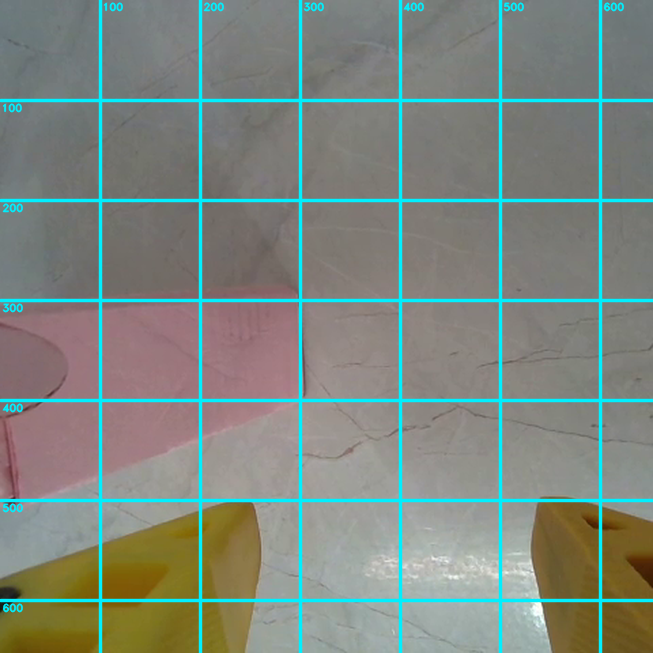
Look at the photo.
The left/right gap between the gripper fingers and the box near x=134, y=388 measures 0.06 m to the left.
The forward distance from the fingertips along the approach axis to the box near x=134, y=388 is 0.05 m.
